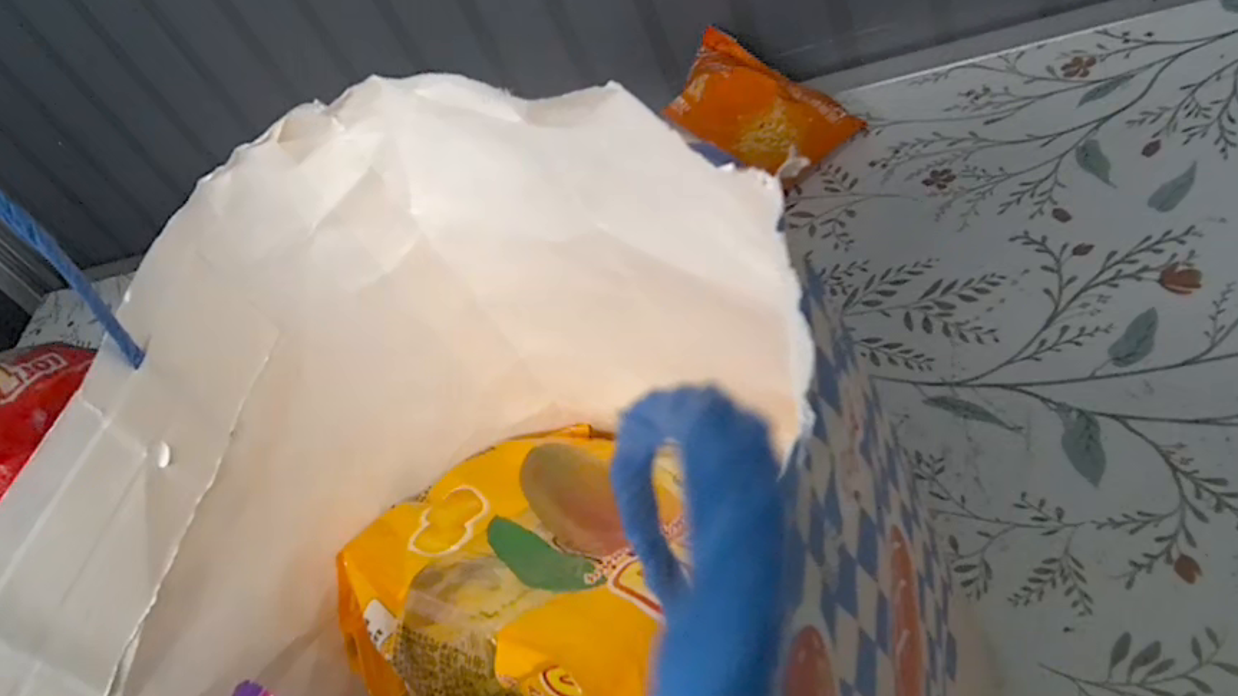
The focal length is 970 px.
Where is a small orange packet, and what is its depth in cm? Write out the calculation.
Pixel: (745, 106)
Endpoints: (690, 73), (825, 155)
Size in the image = sqrt((825 - 690)^2 + (155 - 73)^2) = 158 px
Actual size ≈ 9.3 cm
Distance from the camera = focal length * actual size / size in the image = 970 * 9.3 / 158 = 57.1 cm
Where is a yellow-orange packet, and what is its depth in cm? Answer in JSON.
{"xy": [497, 602], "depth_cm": 28.2}
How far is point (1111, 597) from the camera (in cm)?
36.8
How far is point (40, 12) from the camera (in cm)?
72.5
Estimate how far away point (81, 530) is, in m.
0.251
